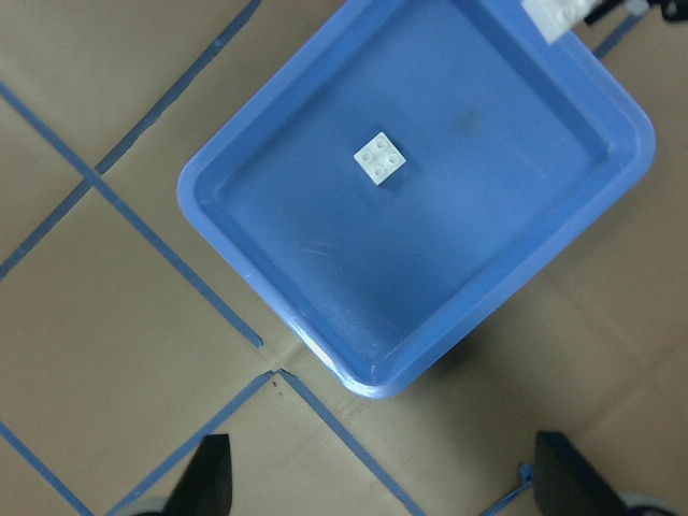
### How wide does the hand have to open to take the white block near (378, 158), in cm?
3.2 centimetres

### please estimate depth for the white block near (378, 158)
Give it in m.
0.420 metres

